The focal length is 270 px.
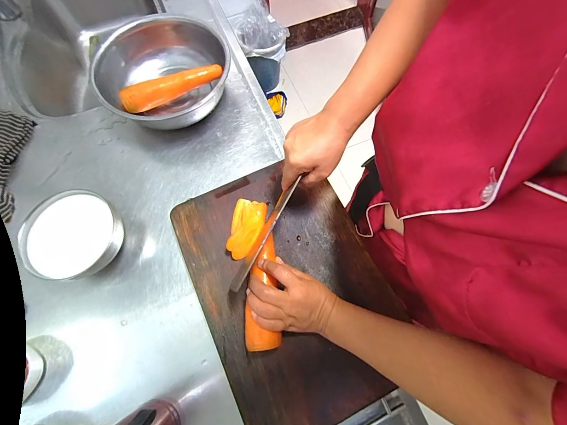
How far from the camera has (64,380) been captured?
16.62 inches

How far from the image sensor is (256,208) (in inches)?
17.31

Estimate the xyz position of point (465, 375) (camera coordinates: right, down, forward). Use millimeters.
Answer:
(166, 148, 242)

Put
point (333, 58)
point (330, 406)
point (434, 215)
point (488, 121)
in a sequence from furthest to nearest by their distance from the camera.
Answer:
point (333, 58) → point (330, 406) → point (434, 215) → point (488, 121)

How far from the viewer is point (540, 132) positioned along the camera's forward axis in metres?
0.138

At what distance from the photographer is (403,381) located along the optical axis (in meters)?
0.288

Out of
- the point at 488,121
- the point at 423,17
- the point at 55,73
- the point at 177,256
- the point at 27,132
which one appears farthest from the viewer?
the point at 55,73

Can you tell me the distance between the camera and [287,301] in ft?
1.137

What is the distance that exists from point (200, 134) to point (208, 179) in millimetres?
109

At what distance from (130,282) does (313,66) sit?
5.857 ft

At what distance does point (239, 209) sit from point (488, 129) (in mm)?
346

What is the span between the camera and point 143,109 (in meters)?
0.547

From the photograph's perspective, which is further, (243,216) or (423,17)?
(243,216)

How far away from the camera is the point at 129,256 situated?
1.544 ft

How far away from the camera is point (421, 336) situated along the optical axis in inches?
11.26

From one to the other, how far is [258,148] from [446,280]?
415 mm

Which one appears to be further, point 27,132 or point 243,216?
point 27,132

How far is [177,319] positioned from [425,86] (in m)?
0.462

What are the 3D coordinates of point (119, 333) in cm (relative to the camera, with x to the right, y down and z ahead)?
(-26.8, 19.8, 43.4)

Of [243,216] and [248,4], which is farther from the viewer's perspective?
[248,4]

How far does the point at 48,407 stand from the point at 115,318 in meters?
0.155

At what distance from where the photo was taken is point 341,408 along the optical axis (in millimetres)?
370

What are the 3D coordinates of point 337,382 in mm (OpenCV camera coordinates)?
(77, 242, 378)
